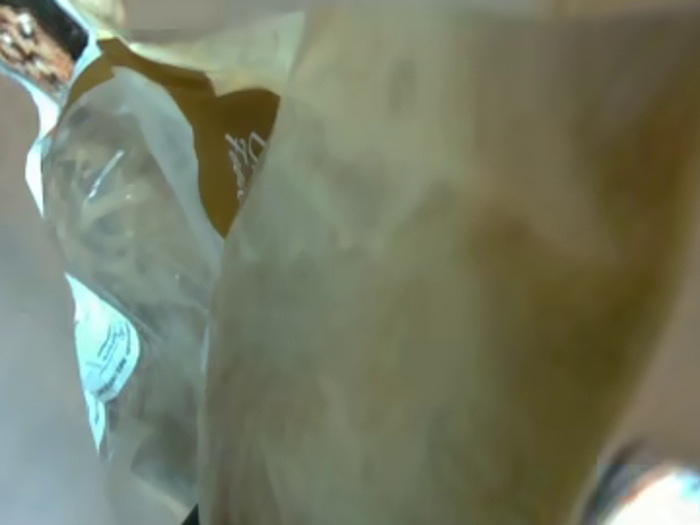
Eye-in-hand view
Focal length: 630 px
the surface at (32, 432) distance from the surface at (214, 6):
18.5 cm
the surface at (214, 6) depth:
23.3 cm
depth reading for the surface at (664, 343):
27.2 cm
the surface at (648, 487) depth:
26.2 cm
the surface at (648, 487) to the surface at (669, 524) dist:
1.7 cm
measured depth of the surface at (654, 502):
26.0 cm
